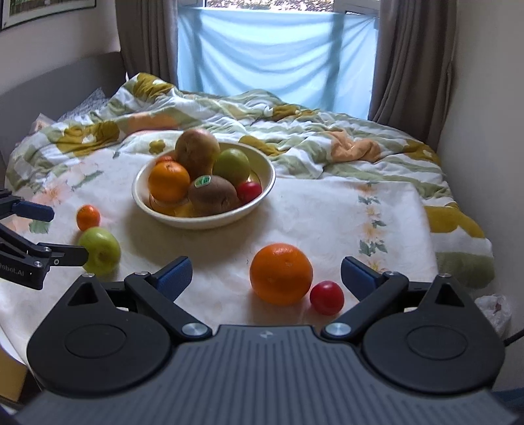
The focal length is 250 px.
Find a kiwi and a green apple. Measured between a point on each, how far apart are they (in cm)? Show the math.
Kiwi: at (212, 195), depth ~ 27.0 cm
Green apple: at (102, 247), depth ~ 20.3 cm
Offset across the image ~ 11.6 cm
Depth offset = 27.0 - 20.3 = 6.7 cm
Straight-line distance = sqrt(offset across the image**2 + depth offset**2) = sqrt(11.6**2 + 6.7**2) = 13.4 cm
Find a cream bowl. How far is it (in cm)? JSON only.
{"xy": [262, 167], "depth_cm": 35.3}
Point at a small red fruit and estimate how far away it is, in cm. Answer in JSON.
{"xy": [326, 296], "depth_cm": 19.5}
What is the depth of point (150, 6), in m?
1.038
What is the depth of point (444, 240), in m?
0.398
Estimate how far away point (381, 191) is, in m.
0.352
